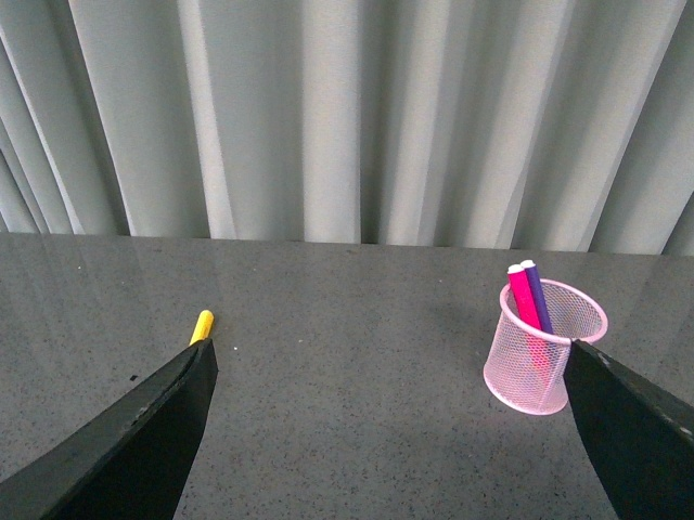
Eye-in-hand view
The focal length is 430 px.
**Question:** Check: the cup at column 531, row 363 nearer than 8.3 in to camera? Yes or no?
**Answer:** No.

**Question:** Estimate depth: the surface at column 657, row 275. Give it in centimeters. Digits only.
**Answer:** 63.1

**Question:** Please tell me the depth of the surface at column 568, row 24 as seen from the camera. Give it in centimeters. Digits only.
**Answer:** 49.7

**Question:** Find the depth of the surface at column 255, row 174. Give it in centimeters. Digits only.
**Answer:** 62.5

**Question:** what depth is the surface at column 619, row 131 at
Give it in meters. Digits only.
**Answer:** 0.566

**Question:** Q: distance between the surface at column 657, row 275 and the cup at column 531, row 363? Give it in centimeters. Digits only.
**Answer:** 40.0

